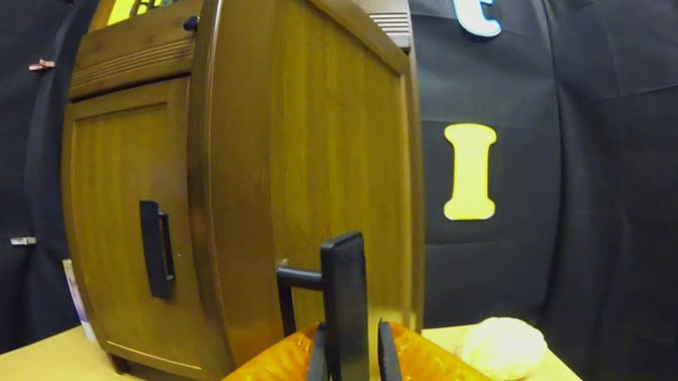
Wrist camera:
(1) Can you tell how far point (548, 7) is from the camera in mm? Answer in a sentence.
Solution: Measured from the camera, point (548, 7) is 842 mm away.
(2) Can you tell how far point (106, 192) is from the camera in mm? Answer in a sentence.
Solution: Measured from the camera, point (106, 192) is 394 mm away.
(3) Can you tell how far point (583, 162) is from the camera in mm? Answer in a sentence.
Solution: Measured from the camera, point (583, 162) is 801 mm away.
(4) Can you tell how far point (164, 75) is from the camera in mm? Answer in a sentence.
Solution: Measured from the camera, point (164, 75) is 375 mm away.
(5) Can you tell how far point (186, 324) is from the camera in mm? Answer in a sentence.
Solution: Measured from the camera, point (186, 324) is 396 mm away.
